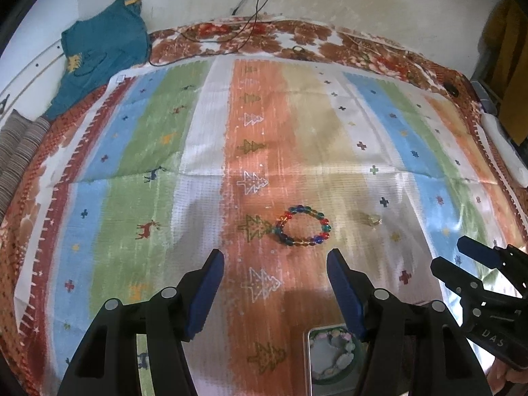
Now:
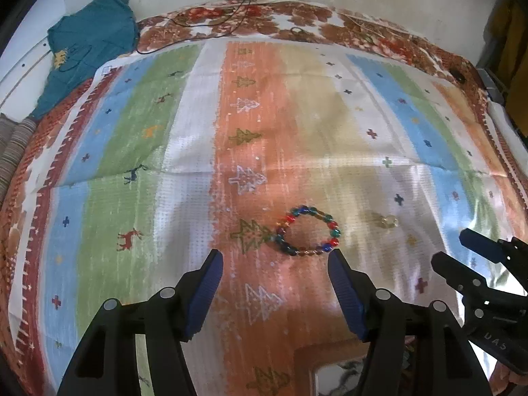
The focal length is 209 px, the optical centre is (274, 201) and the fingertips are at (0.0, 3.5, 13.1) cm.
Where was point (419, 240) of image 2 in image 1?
[403, 237]
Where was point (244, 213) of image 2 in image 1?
[250, 210]
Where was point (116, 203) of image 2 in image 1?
[136, 199]
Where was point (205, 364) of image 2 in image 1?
[212, 336]
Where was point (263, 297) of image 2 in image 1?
[264, 279]
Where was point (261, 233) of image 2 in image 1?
[263, 226]
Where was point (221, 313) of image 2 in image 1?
[228, 291]
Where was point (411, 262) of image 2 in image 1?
[395, 256]
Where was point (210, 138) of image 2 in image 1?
[221, 147]
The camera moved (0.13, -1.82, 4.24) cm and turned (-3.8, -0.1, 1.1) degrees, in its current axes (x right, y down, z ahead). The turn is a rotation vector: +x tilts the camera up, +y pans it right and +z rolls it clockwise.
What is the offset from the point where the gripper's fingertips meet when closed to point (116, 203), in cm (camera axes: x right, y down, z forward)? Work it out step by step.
In image 1: (136, 199)
Lens distortion: too large to triangulate
Estimated depth ~ 19.9 cm
Right of the camera ~ -19.2 cm
Down from the camera ~ 0.2 cm
From the fingertips = (right, down, depth) - fingertips = (-19.2, 0.2, 19.9) - (0.0, 3.5, 13.1) = (-19.2, -3.3, 6.8) cm
Is that point where the fingertips would close? no
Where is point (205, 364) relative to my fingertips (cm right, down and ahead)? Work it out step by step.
In image 1: (212, 336)
Lens distortion: too large to triangulate
Estimated depth ~ 13.6 cm
Right of the camera ~ -6.2 cm
Down from the camera ~ 14.5 cm
From the fingertips = (right, down, depth) - fingertips = (-6.2, 14.5, 13.6) - (0.0, 3.5, 13.1) = (-6.2, 11.0, 0.5) cm
Is that point where the fingertips would close? no
